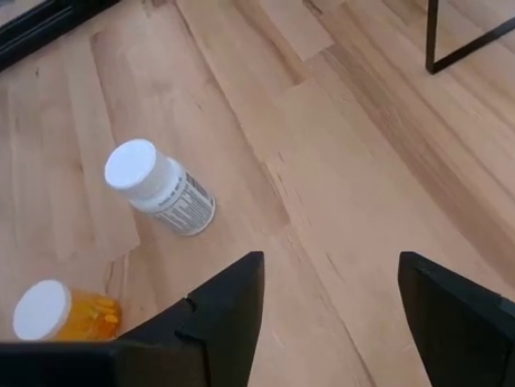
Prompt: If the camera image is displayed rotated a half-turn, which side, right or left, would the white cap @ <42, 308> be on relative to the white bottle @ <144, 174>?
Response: right

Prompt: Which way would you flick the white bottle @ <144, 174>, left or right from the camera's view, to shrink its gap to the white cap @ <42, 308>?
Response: left

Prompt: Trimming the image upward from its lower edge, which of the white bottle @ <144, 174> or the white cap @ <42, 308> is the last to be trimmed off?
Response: the white bottle

